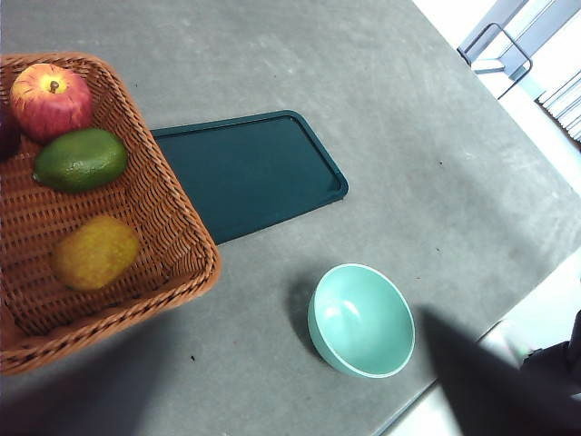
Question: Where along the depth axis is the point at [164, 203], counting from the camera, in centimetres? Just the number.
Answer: 40.2

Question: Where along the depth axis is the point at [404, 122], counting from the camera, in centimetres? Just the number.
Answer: 76.2

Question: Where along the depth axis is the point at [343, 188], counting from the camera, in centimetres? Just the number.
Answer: 58.7

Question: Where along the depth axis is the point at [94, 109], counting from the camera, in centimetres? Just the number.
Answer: 45.4

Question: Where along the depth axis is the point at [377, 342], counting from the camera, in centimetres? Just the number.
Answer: 46.0

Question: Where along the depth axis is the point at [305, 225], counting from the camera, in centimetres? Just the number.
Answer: 53.0

